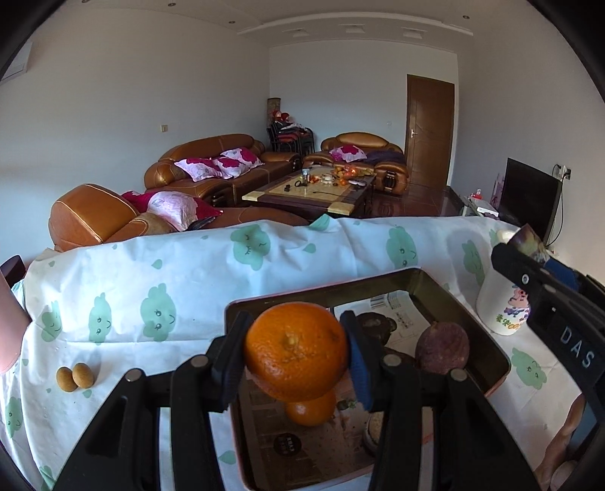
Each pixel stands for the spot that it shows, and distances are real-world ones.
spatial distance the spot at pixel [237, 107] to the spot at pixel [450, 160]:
383 centimetres
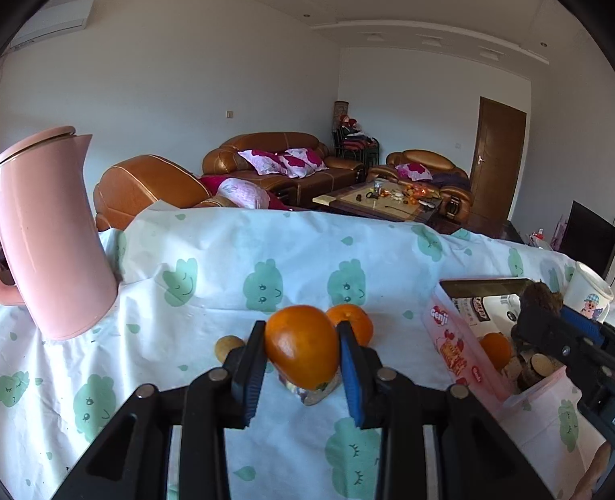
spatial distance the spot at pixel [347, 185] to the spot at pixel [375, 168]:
65 centimetres
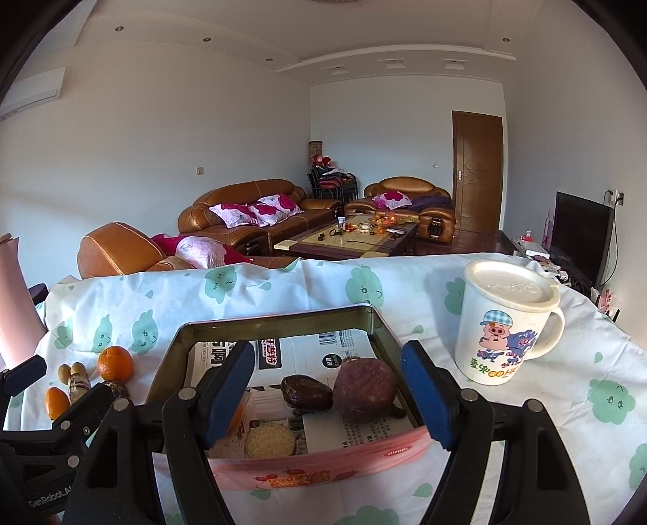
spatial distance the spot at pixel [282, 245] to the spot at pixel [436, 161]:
330 centimetres
